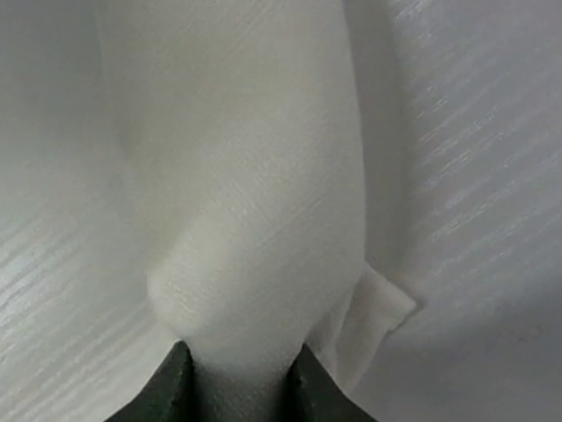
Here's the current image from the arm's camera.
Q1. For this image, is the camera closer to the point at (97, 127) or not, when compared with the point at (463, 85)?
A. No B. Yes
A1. A. No

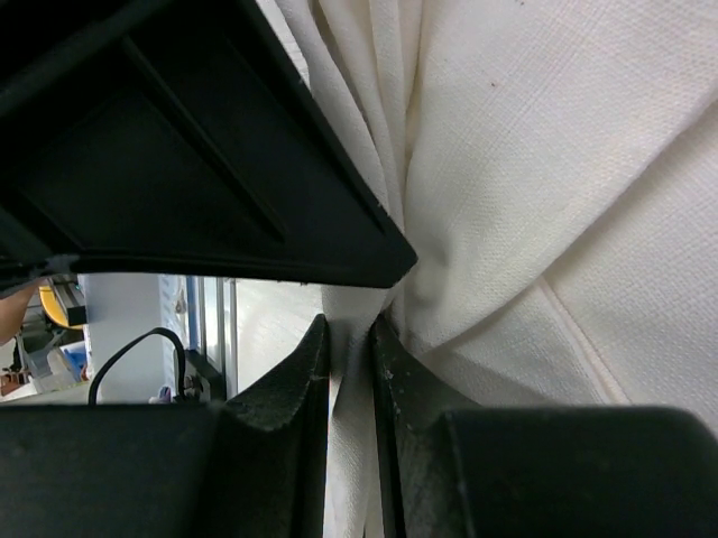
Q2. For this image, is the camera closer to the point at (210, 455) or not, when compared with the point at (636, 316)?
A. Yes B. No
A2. A. Yes

